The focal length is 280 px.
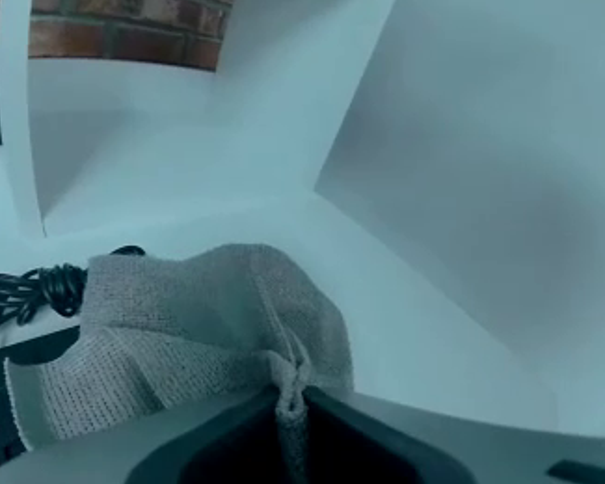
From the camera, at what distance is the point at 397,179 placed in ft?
0.954

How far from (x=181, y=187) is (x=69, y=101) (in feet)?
0.661

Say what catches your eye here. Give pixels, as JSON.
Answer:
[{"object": "grey woven cloth", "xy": [175, 334]}, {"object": "coiled black USB cable", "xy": [28, 295]}]

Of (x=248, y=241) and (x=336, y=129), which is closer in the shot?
(x=248, y=241)

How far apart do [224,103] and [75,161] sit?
0.783ft

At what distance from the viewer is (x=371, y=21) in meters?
0.238

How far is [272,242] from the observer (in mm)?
237

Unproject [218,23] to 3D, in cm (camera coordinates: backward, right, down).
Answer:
(-39.9, -13.7, -37.4)

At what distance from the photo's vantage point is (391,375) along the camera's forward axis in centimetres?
17.4

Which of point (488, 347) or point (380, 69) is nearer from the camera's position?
point (488, 347)

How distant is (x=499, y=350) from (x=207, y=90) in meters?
0.506

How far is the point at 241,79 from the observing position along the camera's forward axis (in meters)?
0.350

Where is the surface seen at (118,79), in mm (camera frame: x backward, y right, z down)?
(-290, -231, -211)

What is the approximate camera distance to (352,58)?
0.264 meters

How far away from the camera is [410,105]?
26.4cm

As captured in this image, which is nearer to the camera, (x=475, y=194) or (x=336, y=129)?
(x=475, y=194)

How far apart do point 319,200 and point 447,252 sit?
157 mm

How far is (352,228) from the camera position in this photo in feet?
1.034
